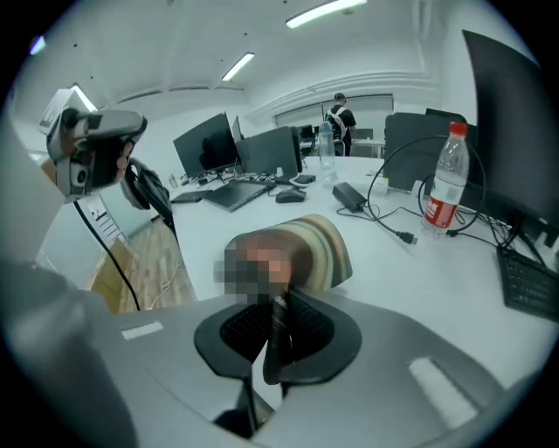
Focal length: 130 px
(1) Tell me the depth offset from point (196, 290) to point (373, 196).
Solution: The gap is 0.154 m.
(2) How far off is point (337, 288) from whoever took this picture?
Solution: 0.175 m or so.
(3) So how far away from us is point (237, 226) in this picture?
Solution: That's 0.378 m.
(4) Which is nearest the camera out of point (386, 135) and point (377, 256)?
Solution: Point (377, 256) is the nearer one.
